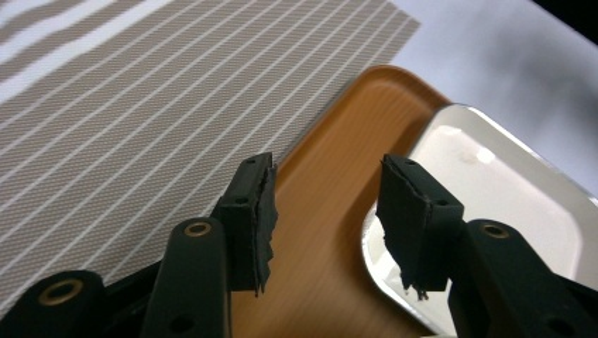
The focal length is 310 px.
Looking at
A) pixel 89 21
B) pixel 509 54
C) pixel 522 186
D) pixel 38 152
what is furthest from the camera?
pixel 509 54

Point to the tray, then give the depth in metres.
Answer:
(332,161), 0.203 metres

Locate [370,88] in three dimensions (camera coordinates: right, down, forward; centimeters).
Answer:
(5.4, -6.2, 23.3)

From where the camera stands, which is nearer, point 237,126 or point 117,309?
point 117,309

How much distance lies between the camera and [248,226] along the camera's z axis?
0.244ft

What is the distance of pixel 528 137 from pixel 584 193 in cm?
6.0

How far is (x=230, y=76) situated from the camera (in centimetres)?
21.2

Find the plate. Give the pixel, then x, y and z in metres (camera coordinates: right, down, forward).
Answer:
(509, 190), at (0.156, 0.016, 0.226)

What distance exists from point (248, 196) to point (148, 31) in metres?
0.191

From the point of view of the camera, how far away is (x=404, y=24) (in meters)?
0.273

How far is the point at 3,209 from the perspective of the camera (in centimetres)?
15.4

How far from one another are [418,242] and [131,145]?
0.551 ft

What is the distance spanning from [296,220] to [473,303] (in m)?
0.125

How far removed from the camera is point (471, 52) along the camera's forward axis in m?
0.281

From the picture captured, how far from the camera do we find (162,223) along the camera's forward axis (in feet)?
0.551

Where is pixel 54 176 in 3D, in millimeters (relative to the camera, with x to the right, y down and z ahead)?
(-133, 4, 164)

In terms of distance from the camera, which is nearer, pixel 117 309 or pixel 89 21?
pixel 117 309

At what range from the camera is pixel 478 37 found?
0.292 metres

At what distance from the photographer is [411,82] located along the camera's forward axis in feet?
0.770
